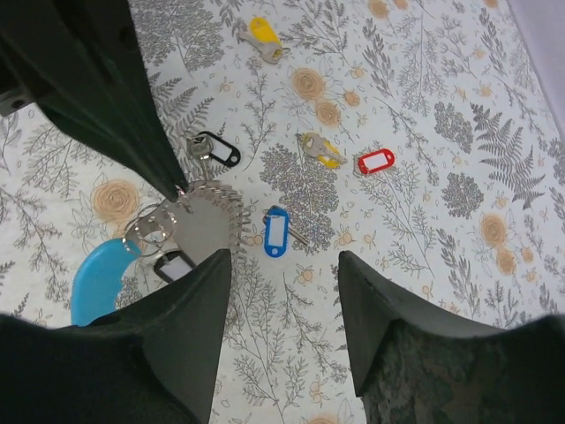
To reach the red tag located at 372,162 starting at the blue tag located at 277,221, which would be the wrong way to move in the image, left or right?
left
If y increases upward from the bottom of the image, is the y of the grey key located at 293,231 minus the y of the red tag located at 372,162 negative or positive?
negative
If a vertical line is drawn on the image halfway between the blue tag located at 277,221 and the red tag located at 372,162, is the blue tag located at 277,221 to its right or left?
left
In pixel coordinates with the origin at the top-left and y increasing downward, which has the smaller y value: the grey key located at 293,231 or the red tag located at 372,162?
the red tag
